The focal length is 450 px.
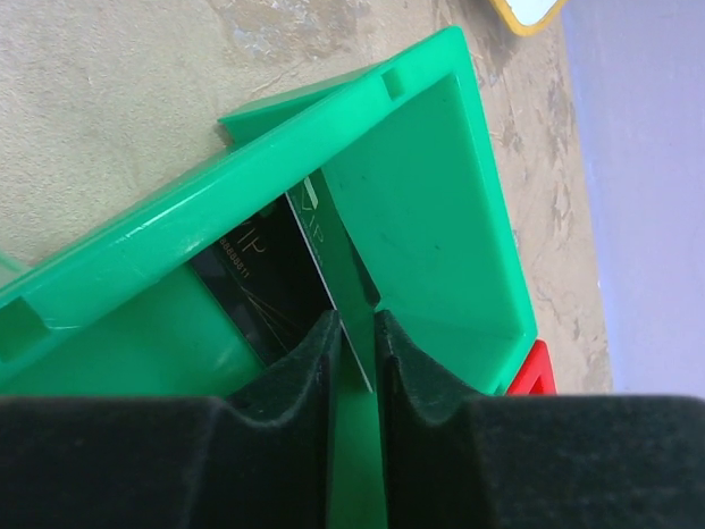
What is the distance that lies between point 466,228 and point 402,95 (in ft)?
0.191

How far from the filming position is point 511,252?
0.153 m

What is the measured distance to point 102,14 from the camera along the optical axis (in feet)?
0.435

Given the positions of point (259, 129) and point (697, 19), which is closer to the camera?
point (259, 129)

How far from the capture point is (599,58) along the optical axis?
0.352 m

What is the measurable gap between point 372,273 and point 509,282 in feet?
0.213

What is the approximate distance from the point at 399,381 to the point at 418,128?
0.272ft

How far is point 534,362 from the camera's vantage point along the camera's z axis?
0.560ft

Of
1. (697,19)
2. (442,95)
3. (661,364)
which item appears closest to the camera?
(442,95)

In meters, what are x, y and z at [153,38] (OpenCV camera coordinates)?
(-0.063, -0.072, 0.143)

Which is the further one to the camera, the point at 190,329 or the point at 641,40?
the point at 641,40

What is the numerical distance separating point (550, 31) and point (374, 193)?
0.262 m

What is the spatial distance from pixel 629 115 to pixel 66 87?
396 millimetres

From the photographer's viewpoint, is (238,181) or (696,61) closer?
(238,181)

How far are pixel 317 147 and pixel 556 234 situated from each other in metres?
0.329

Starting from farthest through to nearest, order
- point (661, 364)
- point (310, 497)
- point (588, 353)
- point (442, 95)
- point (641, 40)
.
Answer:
1. point (661, 364)
2. point (588, 353)
3. point (641, 40)
4. point (442, 95)
5. point (310, 497)

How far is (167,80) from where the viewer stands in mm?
147

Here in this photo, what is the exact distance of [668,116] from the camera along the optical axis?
1.136 feet

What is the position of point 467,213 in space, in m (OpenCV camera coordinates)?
(0.038, -0.017, 0.147)

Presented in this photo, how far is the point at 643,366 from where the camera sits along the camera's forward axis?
49.5 centimetres

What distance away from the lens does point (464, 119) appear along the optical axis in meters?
0.127

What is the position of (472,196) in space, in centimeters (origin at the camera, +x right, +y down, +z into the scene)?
(3.8, -2.1, 14.2)

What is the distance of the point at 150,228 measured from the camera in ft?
0.232
